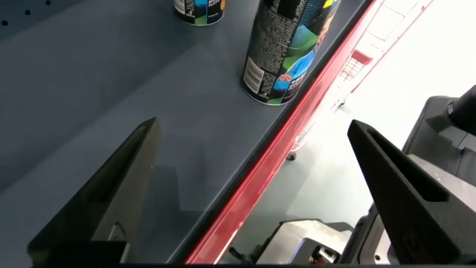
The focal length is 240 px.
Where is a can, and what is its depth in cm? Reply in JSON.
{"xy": [291, 24], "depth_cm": 18.4}
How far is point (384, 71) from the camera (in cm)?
183.4
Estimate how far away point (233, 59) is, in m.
0.293
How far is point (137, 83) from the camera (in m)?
0.260
